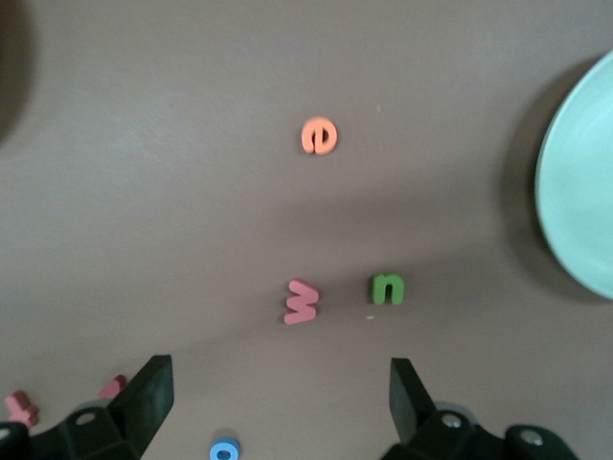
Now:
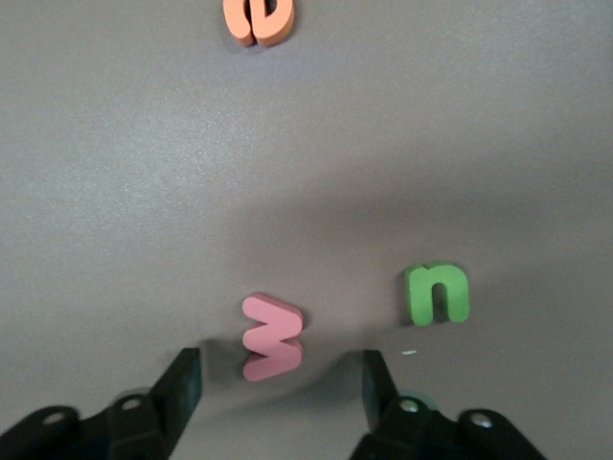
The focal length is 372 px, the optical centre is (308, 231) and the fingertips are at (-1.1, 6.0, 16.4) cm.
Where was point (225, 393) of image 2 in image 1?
[272, 329]
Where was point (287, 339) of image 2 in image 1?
[310, 304]
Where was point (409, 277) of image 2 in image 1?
[375, 279]
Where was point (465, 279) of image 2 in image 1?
[402, 283]
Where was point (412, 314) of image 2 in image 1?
[374, 298]
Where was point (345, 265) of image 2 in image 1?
[343, 269]
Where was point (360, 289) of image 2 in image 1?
[349, 282]
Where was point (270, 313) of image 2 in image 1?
[302, 290]
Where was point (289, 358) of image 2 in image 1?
[310, 313]
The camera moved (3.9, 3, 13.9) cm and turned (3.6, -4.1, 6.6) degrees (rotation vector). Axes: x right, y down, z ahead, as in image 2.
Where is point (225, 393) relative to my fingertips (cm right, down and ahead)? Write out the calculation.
Same point in image 1: (272, 329)
Lens distortion: small
With the camera's turn undone = (272, 329) rotated by (-3.6, 4.1, -6.6) degrees = (311, 356)
Parallax in x = 311 − 225 = 86 px
Pixels from centre = 311 − 308 = 3 px
Depth = (focal length × move right − pixels from centre × move ahead) / parallax = (372 × 3.9 − 3 × 13.9) / 86 = (1450.8 − 41.7) / 86 = 1409.1 / 86 = 16.4 cm
Right of the camera = (x − centre x) × depth / focal length = (225 − 308) × 16.4 / 372 = -3.7 cm
Down from the camera = (y − centre y) × depth / focal length = (393 − 231) × 16.4 / 372 = 7.1 cm
Offset = (right, down, depth) − fingertips = (-3.7, 7.1, 16.4) − (-1.1, 6.0, 16.4) = (-2.6, 1.1, 0.0) cm
If I closed now, would that point be between the fingertips? maybe
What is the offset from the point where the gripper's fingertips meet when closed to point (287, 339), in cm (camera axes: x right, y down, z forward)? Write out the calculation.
Same point in image 1: (310, 304)
Lens distortion: small
With the camera's turn undone = (310, 304) rotated by (-3.6, 4.1, -6.6) degrees = (347, 327)
Parallax in x = 347 − 287 = 60 px
Pixels from centre = 347 − 308 = 39 px
Depth = (focal length × move right − pixels from centre × move ahead) / parallax = (372 × 3.9 − 39 × 13.9) / 60 = (1450.8 − 542.1) / 60 = 908.7 / 60 = 15.1 cm
Right of the camera = (x − centre x) × depth / focal length = (287 − 308) × 15.1 / 372 = -0.9 cm
Down from the camera = (y − centre y) × depth / focal length = (339 − 231) × 15.1 / 372 = 4.4 cm
Offset = (right, down, depth) − fingertips = (-0.9, 4.4, 15.1) − (-1.1, 6.0, 16.4) = (0.2, -1.6, -1.3) cm
If I closed now, would that point be between the fingertips? maybe
